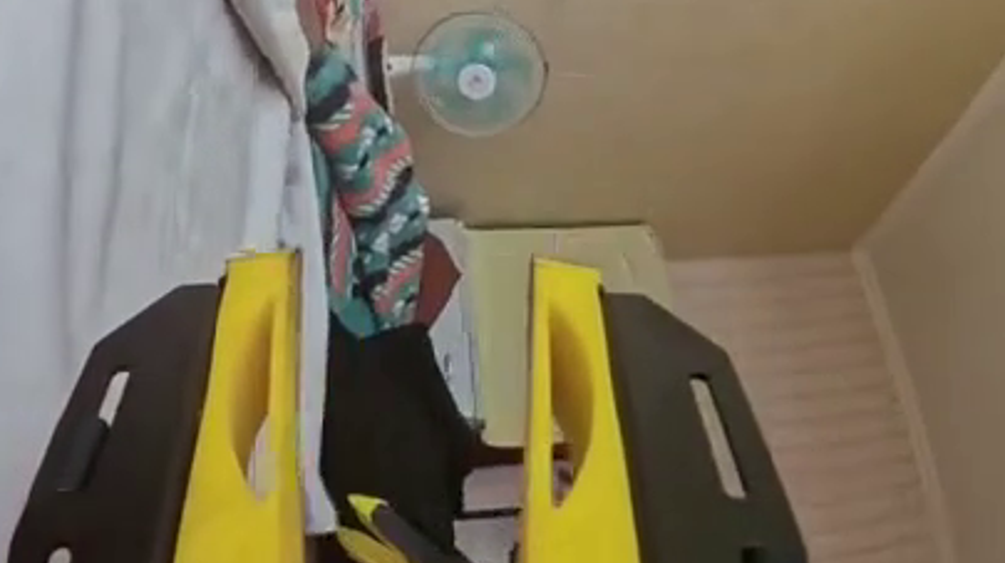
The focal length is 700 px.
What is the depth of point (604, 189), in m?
3.20
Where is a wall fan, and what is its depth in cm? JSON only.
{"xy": [472, 73], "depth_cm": 209.8}
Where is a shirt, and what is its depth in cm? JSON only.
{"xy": [93, 105], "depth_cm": 32.0}
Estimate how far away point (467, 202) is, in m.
3.20
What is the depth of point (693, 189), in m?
3.24
